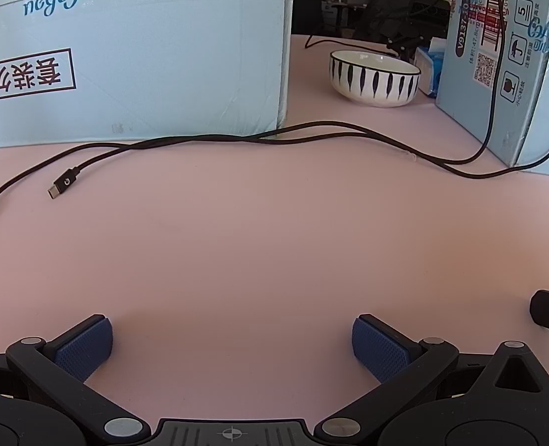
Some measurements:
### Is it pixel column 413, row 357 or pixel column 416, row 231 that's closer to the camera?
A. pixel column 413, row 357
B. pixel column 416, row 231
A

### State how much farther from the camera pixel column 389, row 262 is than pixel column 264, row 298. (in inches)
1 in

### Depth of pixel column 13, row 218 from the viewer?
A. 14 in
B. 8 in
B

### What's the camera depth reading for pixel column 64, row 111?
A. 21 in
B. 11 in
C. 79 in
D. 40 in
B

